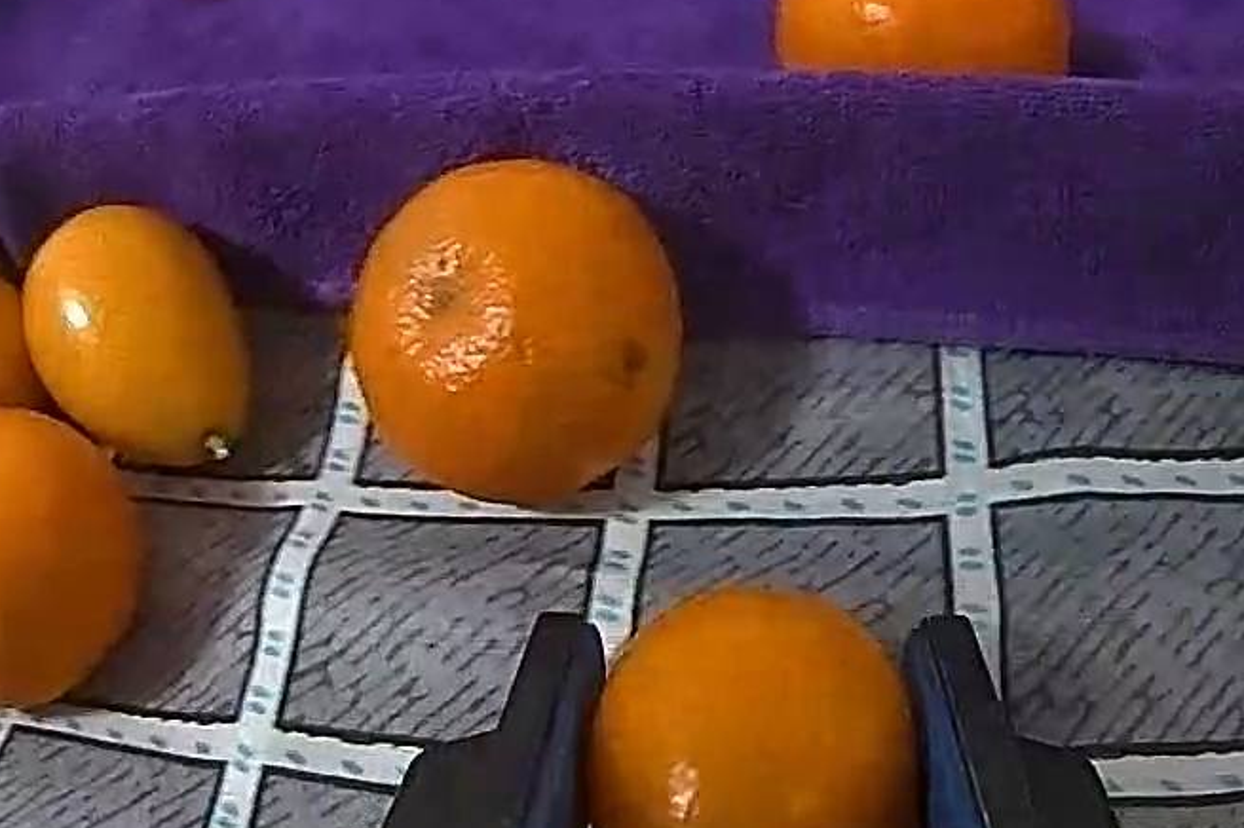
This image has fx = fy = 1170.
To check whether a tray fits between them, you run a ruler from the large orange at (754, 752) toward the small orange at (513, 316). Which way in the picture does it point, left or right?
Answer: left
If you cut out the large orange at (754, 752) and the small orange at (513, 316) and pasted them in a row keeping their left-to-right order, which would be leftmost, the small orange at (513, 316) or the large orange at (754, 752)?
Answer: the small orange
